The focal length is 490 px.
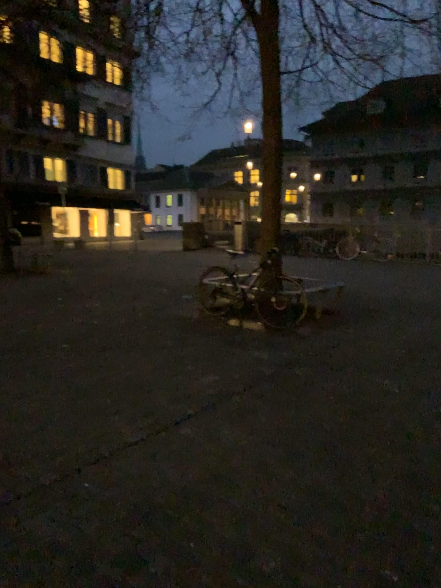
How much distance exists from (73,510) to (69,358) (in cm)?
252

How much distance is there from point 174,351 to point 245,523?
9.23ft

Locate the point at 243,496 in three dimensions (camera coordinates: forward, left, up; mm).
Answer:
(2375, -116, -1011)

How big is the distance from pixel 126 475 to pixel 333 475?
109cm

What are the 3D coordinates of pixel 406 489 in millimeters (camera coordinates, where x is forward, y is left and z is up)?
(2490, -950, -1025)

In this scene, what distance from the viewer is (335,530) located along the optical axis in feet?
6.99

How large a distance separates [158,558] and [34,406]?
6.11 ft

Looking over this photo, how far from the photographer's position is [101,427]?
3109 mm

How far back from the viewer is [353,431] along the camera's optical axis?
10.3 ft

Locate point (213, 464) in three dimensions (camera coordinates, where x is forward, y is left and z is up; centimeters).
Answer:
(268, 3, -97)

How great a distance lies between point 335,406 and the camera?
3.56 metres

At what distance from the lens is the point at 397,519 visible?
223 centimetres

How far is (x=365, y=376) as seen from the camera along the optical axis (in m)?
4.21

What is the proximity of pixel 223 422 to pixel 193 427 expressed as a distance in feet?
0.69

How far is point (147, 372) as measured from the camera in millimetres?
4254

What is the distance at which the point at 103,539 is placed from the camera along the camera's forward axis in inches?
79.6

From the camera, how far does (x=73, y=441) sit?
9.56ft
